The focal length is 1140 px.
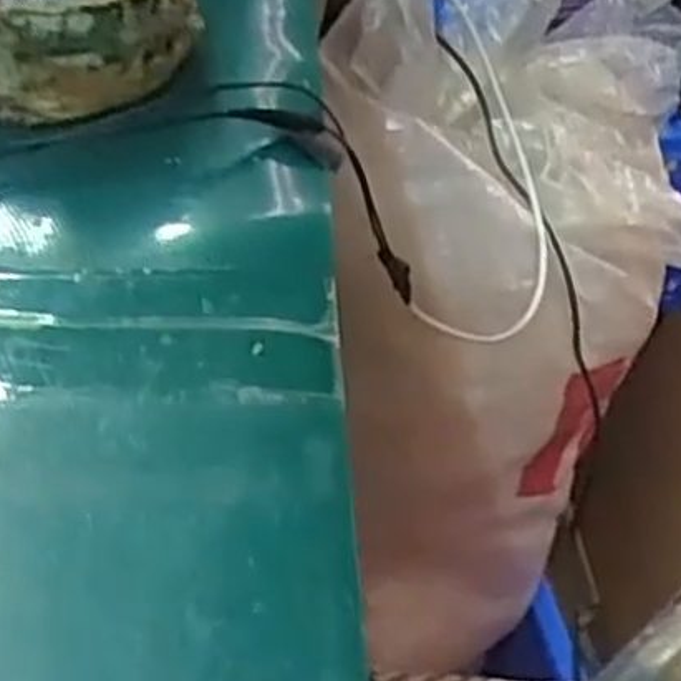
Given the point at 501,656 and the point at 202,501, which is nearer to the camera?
the point at 202,501

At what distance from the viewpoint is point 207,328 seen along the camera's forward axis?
0.995 feet

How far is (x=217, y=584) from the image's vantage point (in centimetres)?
24.9

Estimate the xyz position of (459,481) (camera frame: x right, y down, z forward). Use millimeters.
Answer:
(73, 86, 701)

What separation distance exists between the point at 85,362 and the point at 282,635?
0.303 feet

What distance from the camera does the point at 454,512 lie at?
72.0cm

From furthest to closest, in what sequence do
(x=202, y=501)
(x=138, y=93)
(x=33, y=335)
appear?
1. (x=138, y=93)
2. (x=33, y=335)
3. (x=202, y=501)

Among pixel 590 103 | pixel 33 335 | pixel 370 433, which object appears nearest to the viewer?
pixel 33 335

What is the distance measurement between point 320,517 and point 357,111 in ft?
1.169

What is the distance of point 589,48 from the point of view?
727 mm

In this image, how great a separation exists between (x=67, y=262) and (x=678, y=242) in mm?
481

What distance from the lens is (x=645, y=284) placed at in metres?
0.784

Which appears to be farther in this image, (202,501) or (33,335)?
(33,335)

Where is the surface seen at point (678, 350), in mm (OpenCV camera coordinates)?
(310, 9, 1058)

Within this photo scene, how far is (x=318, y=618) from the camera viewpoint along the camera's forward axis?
24.4cm

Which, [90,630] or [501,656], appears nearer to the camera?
[90,630]

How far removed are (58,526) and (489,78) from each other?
1.712 ft

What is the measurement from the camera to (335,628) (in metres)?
0.243

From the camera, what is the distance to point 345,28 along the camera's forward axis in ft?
1.993

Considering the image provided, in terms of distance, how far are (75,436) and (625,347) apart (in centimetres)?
55.8

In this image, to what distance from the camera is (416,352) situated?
0.628 metres

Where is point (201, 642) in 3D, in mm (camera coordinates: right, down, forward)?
(-29, 63, 239)

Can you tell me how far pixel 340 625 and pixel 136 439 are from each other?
0.226 feet
